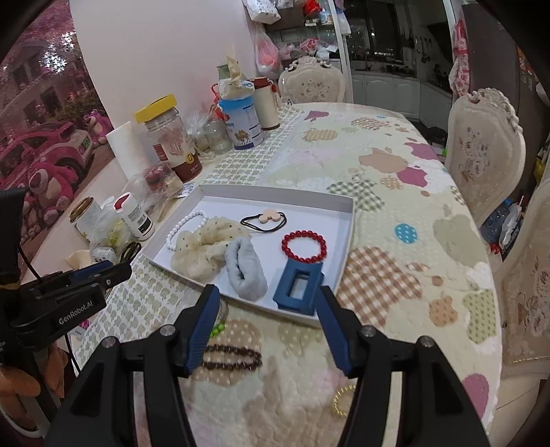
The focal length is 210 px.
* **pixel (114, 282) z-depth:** 6.2 in
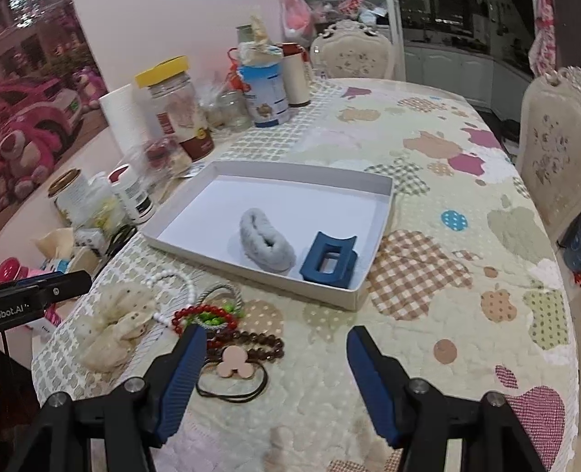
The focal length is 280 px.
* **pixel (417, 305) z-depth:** 10.5 in
